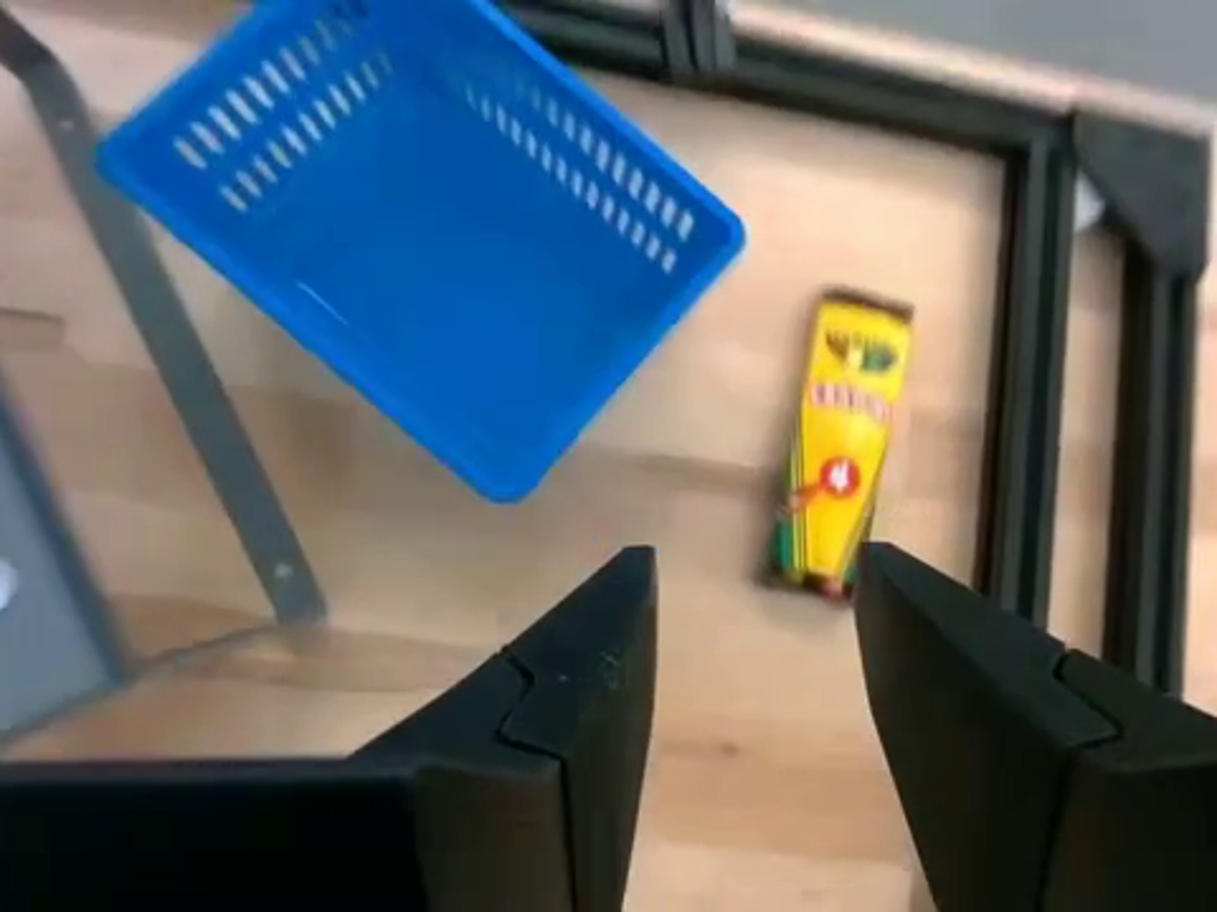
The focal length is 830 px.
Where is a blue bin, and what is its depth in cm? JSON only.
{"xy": [437, 229], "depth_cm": 29.6}
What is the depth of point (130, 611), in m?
0.266
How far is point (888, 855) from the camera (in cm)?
29.3
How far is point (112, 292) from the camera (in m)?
0.278
